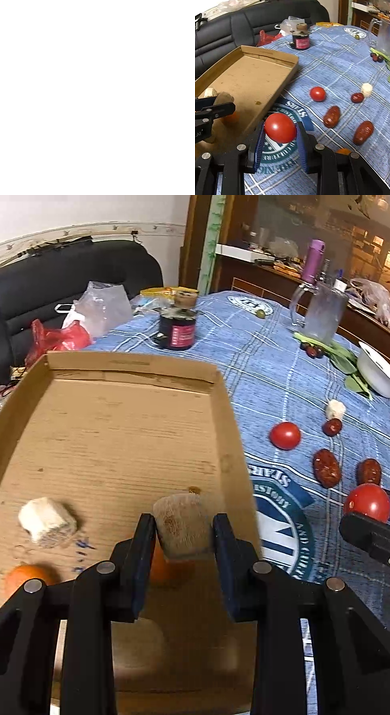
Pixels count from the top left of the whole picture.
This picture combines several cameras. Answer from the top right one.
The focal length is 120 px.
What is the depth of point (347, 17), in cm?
111.1
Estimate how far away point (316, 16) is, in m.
1.060
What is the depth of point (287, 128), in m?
0.104
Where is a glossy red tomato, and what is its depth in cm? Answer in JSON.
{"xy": [280, 128], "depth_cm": 10.4}
